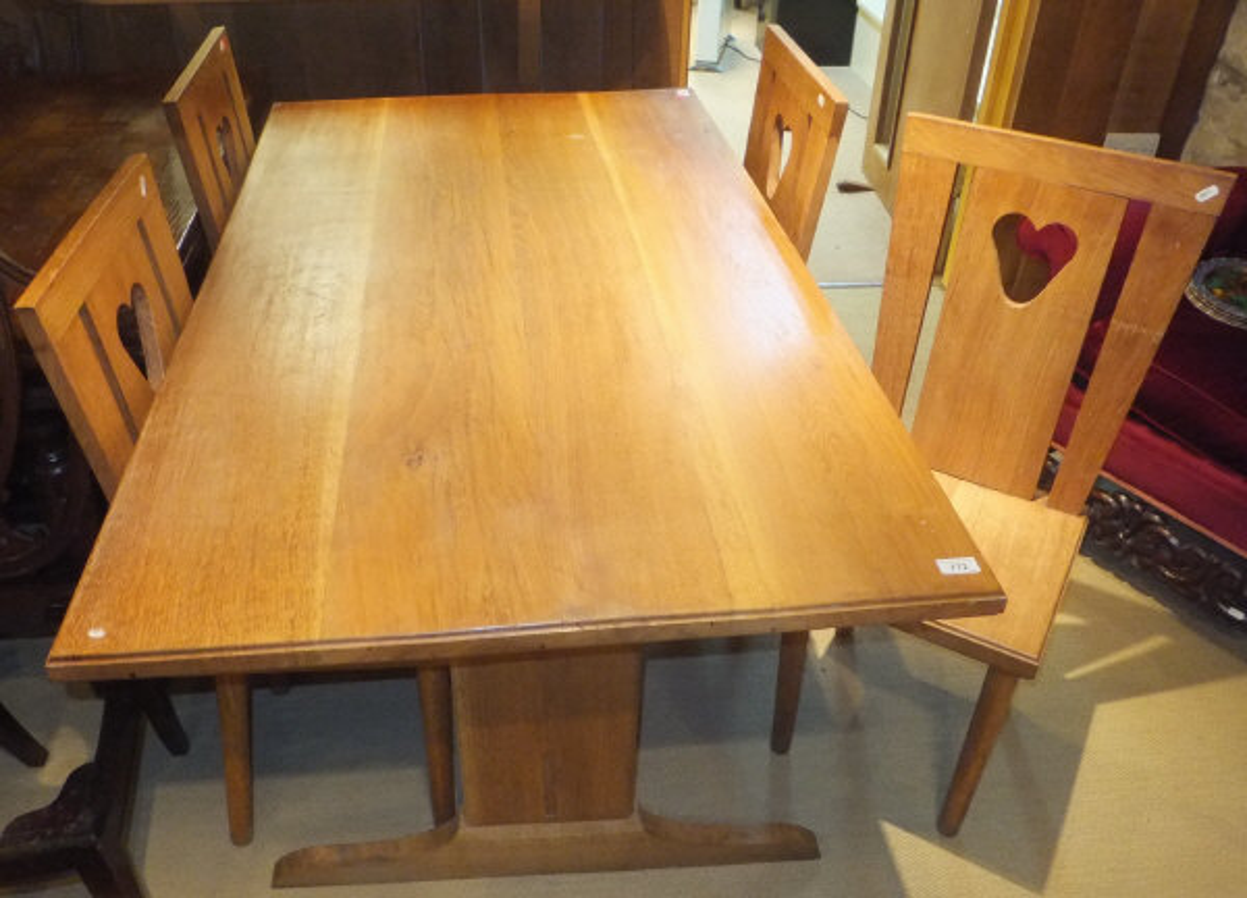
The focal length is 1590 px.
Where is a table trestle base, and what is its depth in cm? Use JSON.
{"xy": [543, 849], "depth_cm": 188.8}
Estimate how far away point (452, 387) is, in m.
1.649
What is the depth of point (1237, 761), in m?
2.058
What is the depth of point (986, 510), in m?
1.918
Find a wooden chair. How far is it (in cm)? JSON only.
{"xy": [1021, 371], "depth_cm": 187.0}
